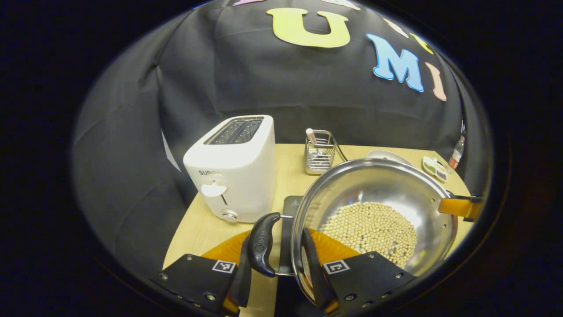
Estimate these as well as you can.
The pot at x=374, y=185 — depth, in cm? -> Roughly 21.7 centimetres.
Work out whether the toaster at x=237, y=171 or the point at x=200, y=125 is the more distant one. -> The point at x=200, y=125.
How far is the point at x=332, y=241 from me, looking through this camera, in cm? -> Roughly 10.0 centimetres.
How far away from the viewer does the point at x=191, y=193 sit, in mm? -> Roughly 646 millimetres.
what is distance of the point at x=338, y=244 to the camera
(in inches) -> Roughly 3.6 inches.
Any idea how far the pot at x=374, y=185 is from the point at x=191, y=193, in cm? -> Roughly 81.2 centimetres.
